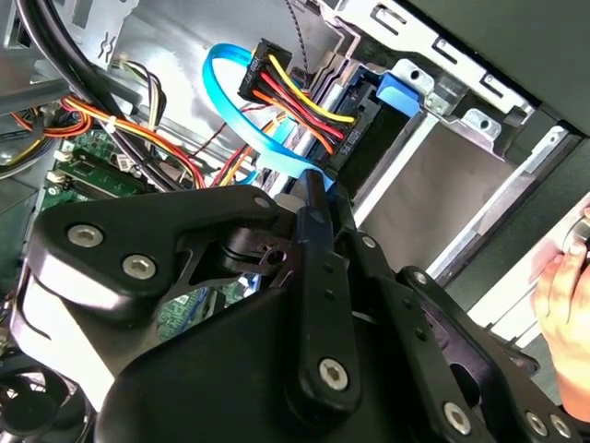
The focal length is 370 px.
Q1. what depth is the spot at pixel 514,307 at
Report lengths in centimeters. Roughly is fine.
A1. 39

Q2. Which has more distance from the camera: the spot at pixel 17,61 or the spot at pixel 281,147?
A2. spot at pixel 17,61

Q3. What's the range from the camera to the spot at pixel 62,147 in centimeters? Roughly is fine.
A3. 29

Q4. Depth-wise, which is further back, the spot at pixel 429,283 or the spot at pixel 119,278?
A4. spot at pixel 429,283

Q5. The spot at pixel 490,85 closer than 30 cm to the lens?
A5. yes

